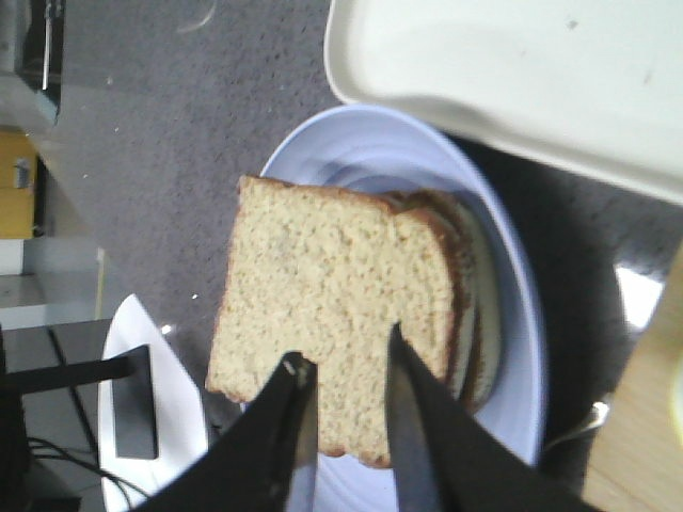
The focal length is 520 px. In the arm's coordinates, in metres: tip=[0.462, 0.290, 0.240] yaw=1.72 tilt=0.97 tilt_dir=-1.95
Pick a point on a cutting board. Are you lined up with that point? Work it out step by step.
Cutting board: at (634, 474)
Spot straight below the gripper: (605, 343)
Offset right in the image: about 0.012 m
Offset up in the image: about -0.038 m
Image right, in the arm's axes = (cos(yaw), sin(yaw)) = (cos(1.72), sin(1.72)) = (-0.149, 0.989)
Image up, in the arm's axes = (-sin(yaw), cos(yaw)) = (-0.989, -0.149)
Move = offset right * image right + offset up * image up = 0.012 * (-0.149, 0.989) + (-0.038) * (-0.989, -0.149) = (0.036, 0.018) m
Target = tip + move = (0.462, 0.290) + (0.036, 0.018) = (0.498, 0.308) m
Distance to move = sqrt(0.036^2 + 0.018^2) = 0.040 m
Lined up (within 0.02 m)? 0.040 >= 0.02, so no
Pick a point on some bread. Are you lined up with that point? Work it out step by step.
Bread: at (331, 266)
Spot straight below the gripper: (605, 343)
Offset right in the image: about -0.088 m
Offset up in the image: about 0.029 m
Image right, in the arm's axes = (cos(yaw), sin(yaw)) = (cos(1.72), sin(1.72)) = (-0.149, 0.989)
Image up, in the arm's axes = (-sin(yaw), cos(yaw)) = (-0.989, -0.149)
Move = offset right * image right + offset up * image up = -0.088 * (-0.149, 0.989) + 0.029 * (-0.989, -0.149) = (-0.016, -0.091) m
Target = tip + move = (0.462, 0.290) + (-0.016, -0.091) = (0.446, 0.199) m
Distance to move = sqrt((-0.016)^2 + (-0.091)^2) = 0.092 m
Lined up (within 0.02 m)? 0.092 >= 0.02, so no
